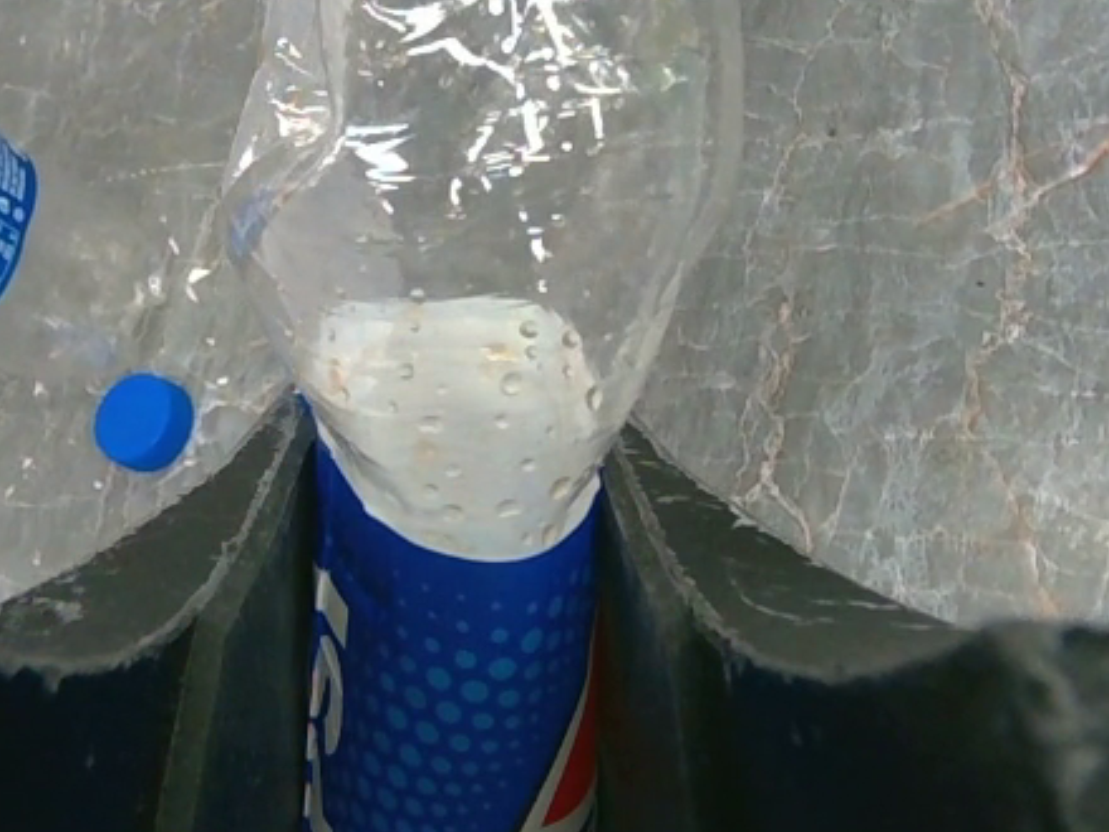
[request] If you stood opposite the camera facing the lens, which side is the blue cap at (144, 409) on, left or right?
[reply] Right.
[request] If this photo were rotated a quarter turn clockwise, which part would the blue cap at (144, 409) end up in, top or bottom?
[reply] Top.
